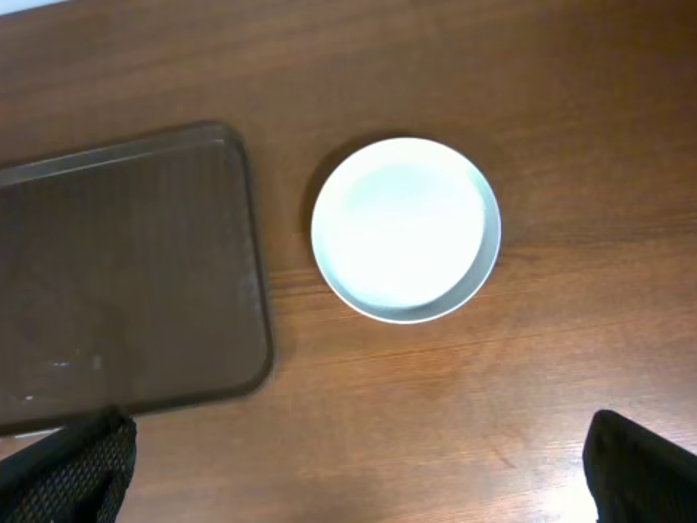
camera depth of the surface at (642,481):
0.08 m
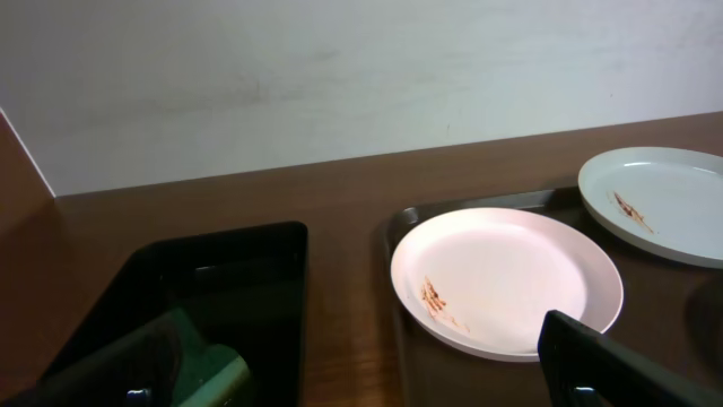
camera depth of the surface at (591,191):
0.40 m
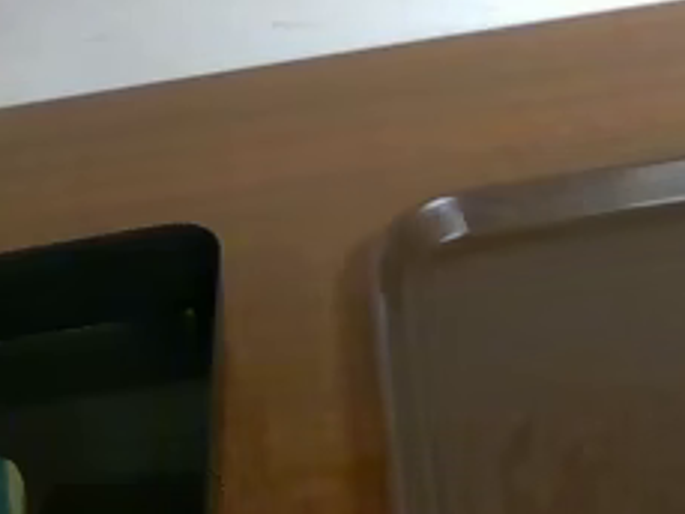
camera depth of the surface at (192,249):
0.39 m
